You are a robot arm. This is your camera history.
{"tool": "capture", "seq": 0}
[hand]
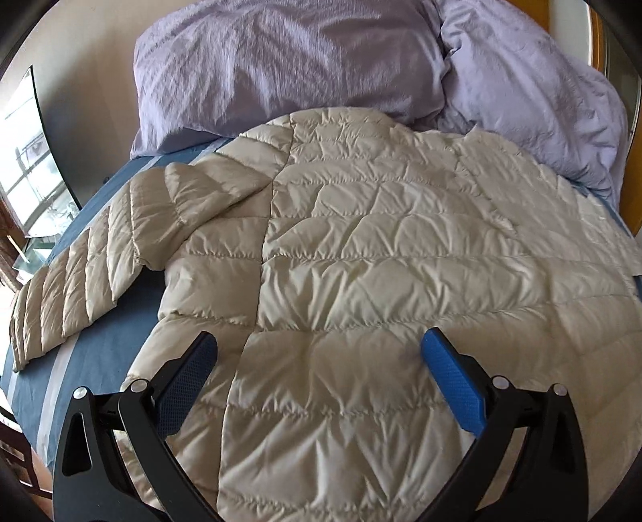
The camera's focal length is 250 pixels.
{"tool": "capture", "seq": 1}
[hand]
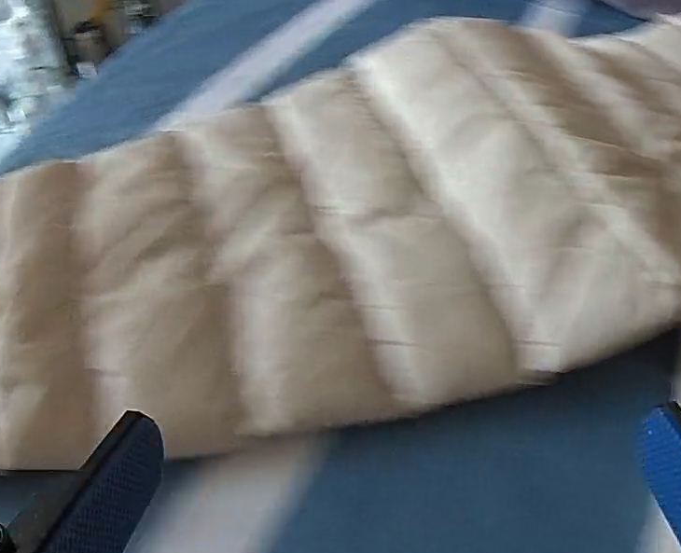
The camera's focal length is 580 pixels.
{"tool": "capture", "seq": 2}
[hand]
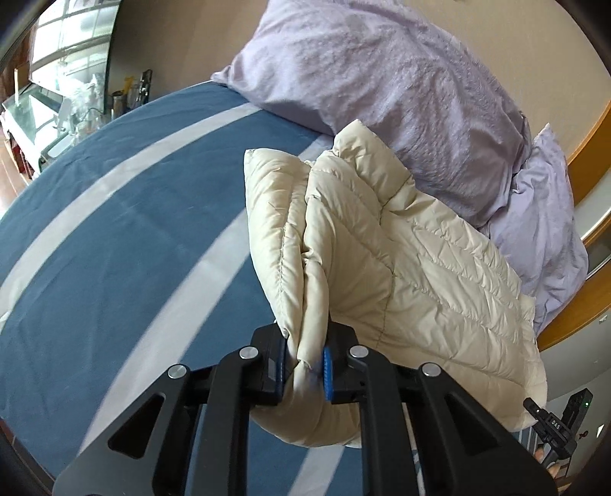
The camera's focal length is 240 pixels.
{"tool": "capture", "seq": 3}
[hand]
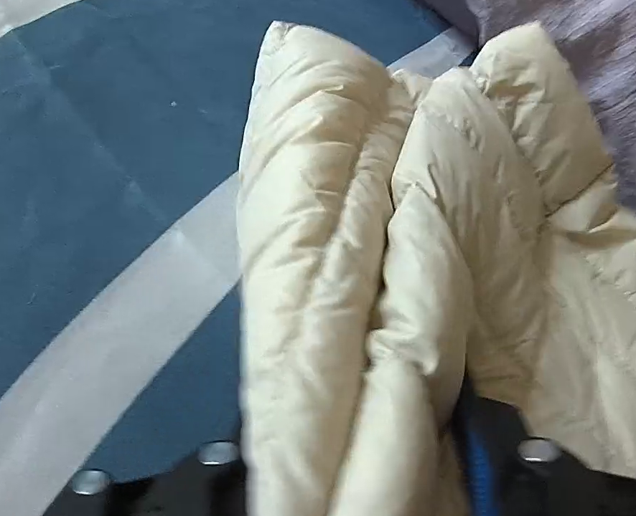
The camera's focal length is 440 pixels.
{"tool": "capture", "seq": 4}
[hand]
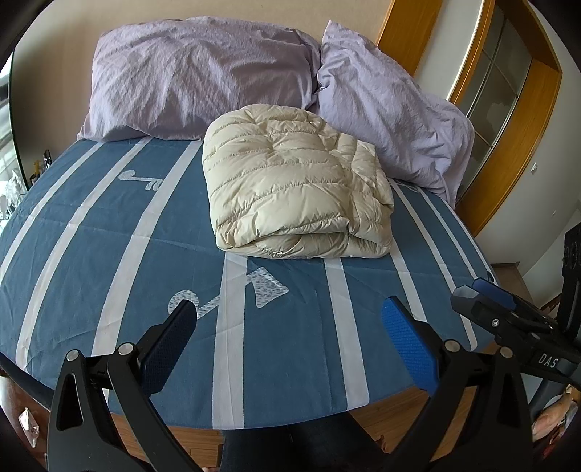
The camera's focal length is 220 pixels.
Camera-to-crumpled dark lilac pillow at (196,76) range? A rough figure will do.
~35 centimetres
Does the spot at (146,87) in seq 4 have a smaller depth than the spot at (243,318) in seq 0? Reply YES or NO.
NO
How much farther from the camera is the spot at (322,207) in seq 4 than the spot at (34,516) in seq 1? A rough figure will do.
19 centimetres
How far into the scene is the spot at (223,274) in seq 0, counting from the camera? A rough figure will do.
~14 centimetres
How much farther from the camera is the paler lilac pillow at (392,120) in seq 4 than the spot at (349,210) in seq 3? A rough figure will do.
36 centimetres
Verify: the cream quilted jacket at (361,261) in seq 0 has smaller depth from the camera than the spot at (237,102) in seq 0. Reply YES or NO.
YES
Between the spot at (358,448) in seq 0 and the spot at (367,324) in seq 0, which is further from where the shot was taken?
the spot at (367,324) in seq 0
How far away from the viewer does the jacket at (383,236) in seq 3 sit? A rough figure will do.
~12 centimetres
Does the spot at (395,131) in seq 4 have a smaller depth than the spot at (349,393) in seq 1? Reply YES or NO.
NO
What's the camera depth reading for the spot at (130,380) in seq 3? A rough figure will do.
~11 centimetres
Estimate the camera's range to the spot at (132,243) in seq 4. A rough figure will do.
~25 centimetres
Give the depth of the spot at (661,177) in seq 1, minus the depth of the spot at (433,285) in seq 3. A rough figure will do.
7 centimetres
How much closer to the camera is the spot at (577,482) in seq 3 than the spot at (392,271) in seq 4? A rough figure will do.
27 centimetres
